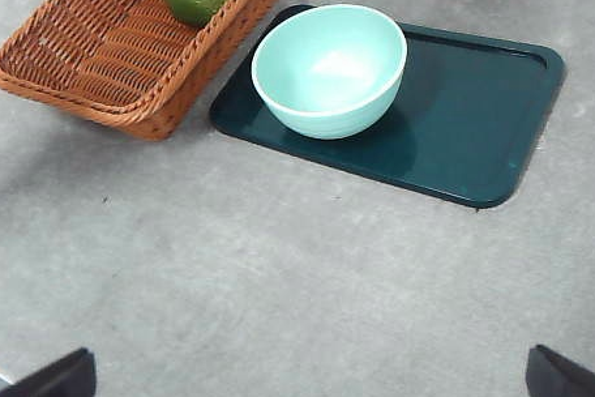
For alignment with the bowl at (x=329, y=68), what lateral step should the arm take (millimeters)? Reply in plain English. The lateral offset of the bowl at (x=329, y=68) from the gripper fingertips is 16mm right.
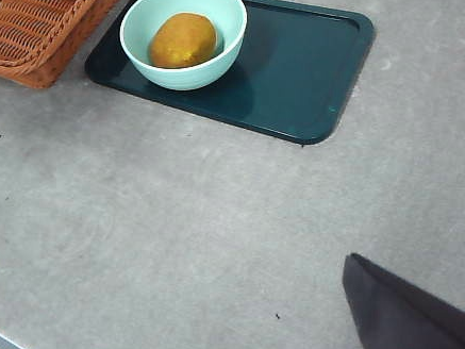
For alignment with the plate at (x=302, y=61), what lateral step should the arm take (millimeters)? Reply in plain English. The lateral offset of the plate at (x=302, y=61) from the gripper fingertips is 133mm right.
